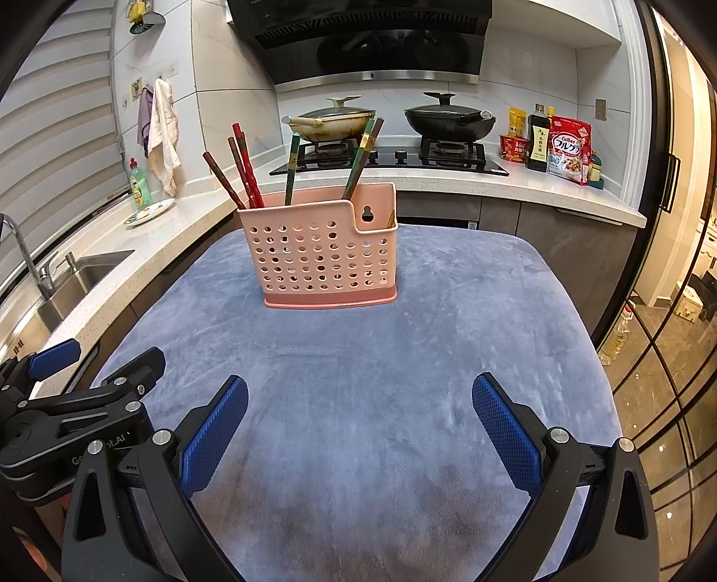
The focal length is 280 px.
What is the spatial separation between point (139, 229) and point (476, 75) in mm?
1350

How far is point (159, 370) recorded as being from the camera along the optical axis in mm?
128

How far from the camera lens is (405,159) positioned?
0.822 metres

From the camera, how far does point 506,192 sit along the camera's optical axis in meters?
0.631

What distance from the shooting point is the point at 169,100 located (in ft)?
1.843

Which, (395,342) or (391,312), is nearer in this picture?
(395,342)

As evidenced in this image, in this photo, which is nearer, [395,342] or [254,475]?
[254,475]

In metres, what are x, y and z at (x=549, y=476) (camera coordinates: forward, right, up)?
(0.051, 0.052, -0.048)

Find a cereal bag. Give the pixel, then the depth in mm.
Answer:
(569, 150), 695 mm

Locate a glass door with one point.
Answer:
(663, 349)

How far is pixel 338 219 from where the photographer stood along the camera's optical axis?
0.295 meters

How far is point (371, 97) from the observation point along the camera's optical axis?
99.4 centimetres

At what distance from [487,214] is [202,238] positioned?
0.753 m

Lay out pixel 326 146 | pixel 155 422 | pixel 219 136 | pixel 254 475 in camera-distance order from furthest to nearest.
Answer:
pixel 326 146 > pixel 219 136 > pixel 155 422 > pixel 254 475

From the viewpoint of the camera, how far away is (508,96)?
851mm

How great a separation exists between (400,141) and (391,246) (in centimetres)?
100.5

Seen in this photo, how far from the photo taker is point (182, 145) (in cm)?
67.5

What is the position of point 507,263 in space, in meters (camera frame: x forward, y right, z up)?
(0.430, 0.254, 0.064)

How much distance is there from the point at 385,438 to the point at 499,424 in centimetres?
16.3
